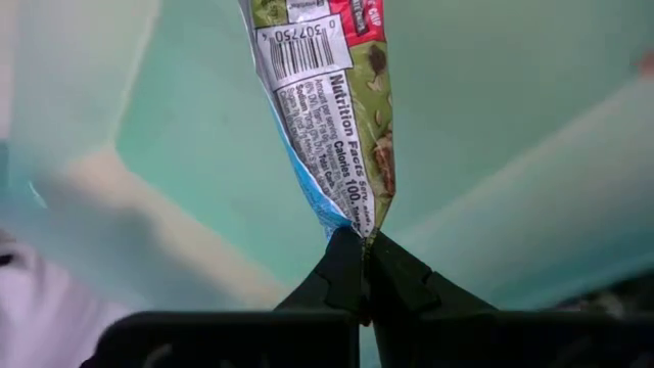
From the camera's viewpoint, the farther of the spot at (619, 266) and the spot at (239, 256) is the spot at (239, 256).
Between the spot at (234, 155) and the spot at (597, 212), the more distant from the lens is the spot at (234, 155).
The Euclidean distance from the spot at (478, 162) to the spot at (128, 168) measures 0.21 m.
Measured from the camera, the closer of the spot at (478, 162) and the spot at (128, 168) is the spot at (478, 162).
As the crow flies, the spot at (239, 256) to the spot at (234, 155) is 0.08 m.
